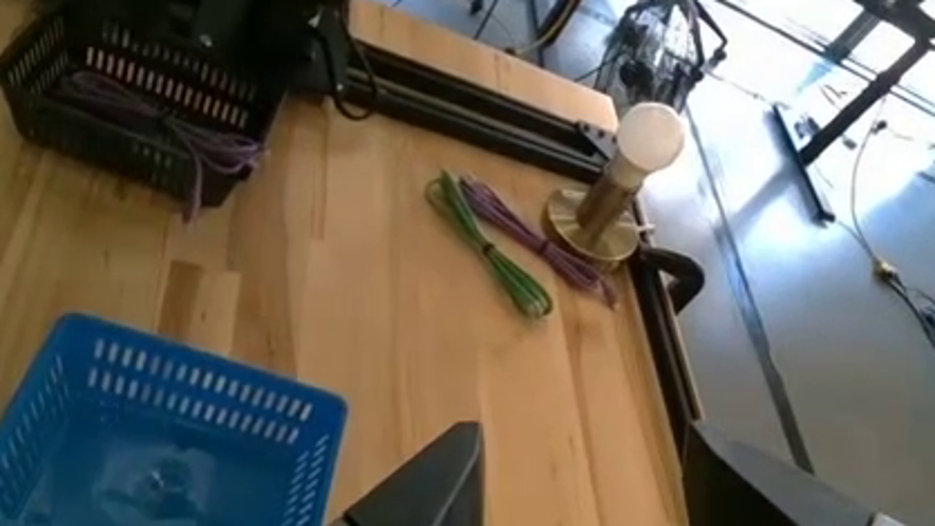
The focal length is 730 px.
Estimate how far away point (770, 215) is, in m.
3.004
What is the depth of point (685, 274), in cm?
73.1
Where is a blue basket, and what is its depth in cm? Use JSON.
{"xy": [157, 459], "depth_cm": 40.4}
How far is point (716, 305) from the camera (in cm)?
243.4
